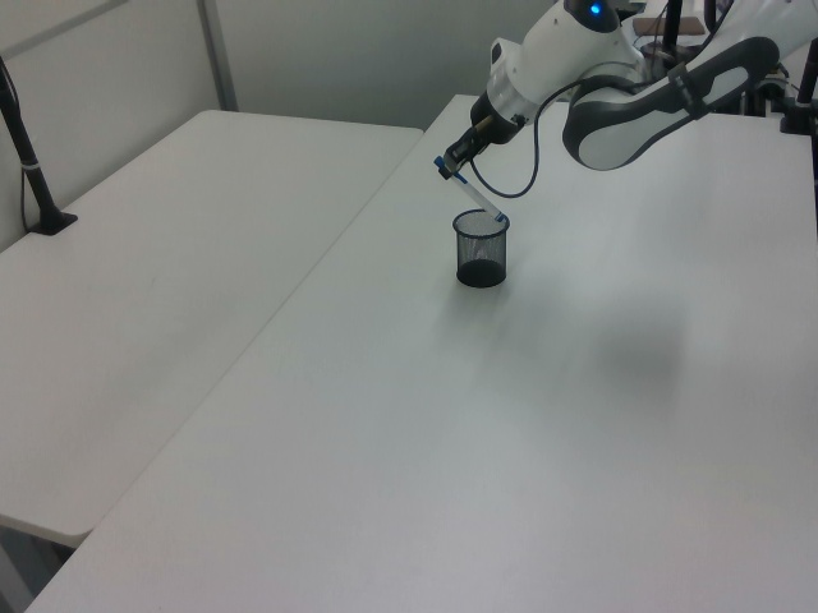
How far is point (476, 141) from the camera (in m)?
1.114
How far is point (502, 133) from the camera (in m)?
1.090
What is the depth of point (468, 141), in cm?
112.1
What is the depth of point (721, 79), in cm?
87.6
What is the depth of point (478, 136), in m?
1.106
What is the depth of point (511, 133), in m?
1.096
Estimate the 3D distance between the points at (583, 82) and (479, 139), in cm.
17.7
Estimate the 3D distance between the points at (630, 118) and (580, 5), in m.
0.150
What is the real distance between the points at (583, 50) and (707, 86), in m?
0.154
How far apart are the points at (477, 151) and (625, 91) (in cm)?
25.3
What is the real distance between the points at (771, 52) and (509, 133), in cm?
35.2
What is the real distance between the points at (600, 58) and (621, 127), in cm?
10.5
